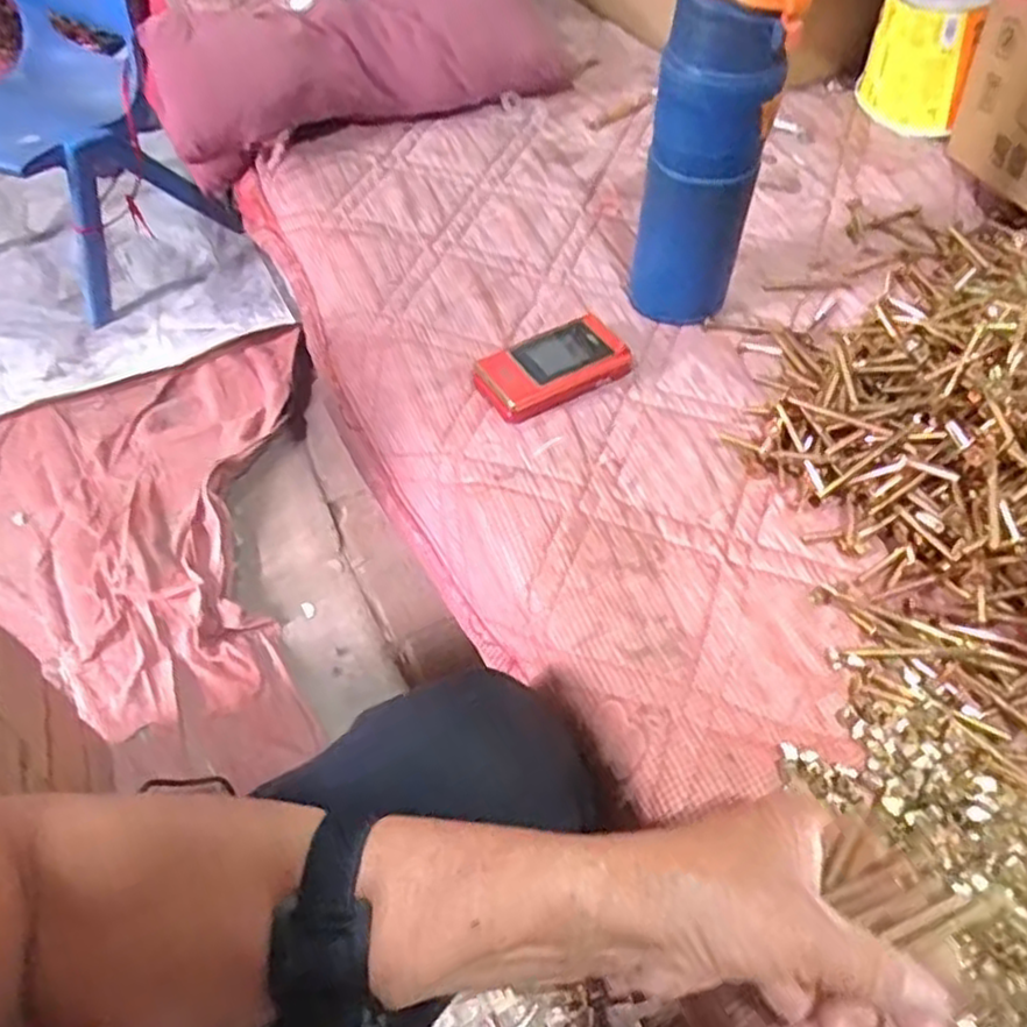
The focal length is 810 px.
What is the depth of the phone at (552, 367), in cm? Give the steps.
Edges: (484, 397), (618, 337)
Actual size across the view ≈ 10.1 cm
Size in the image = √((618 − 484)² + (397 − 337)²) = 147 px
Distance = focal length × actual size ÷ size in the image = 810 × 10.1 ÷ 147 = 55.7 cm
